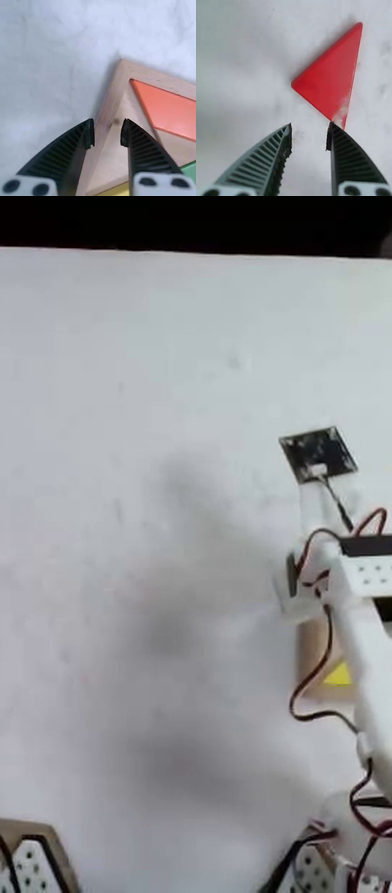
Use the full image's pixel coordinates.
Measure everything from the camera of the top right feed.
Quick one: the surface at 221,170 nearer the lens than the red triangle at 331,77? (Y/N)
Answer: N.
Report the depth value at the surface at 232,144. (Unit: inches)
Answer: 7.4 in.
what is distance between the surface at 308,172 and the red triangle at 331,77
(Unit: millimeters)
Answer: 123 mm.
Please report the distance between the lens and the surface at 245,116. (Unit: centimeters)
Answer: 16.9 cm.
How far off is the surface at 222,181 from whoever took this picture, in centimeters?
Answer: 8.1 cm.
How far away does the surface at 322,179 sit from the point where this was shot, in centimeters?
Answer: 21.8 cm.
